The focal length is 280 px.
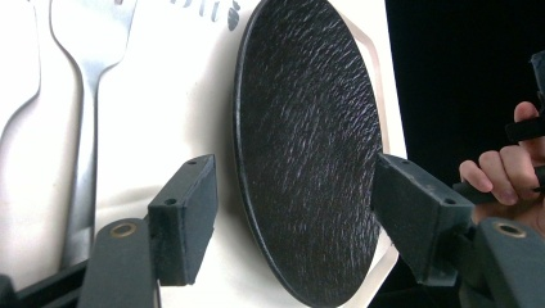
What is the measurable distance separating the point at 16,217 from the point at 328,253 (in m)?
0.162

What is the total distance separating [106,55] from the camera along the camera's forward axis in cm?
10.1

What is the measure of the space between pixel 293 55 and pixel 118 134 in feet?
0.386

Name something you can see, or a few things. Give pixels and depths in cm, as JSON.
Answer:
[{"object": "plate", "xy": [309, 154], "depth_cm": 19.0}]

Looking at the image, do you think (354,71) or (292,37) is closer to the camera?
(292,37)

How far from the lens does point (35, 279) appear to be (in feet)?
0.263

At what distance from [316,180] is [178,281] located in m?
0.135

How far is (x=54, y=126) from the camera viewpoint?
0.087 m

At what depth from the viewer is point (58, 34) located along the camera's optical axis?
90mm

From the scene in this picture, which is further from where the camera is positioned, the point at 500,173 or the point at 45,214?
the point at 500,173

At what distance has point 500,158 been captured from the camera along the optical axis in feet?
0.873

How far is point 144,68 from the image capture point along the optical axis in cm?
11.2

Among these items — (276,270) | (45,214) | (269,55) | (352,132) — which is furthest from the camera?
(352,132)

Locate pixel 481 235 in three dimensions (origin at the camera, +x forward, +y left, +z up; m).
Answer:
(0.062, -0.047, -0.018)

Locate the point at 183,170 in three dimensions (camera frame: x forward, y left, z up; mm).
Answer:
(85, 27, -5)

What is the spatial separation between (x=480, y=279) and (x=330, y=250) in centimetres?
13.4

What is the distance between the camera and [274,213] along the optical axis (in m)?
0.146

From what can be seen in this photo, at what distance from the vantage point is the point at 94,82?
97mm
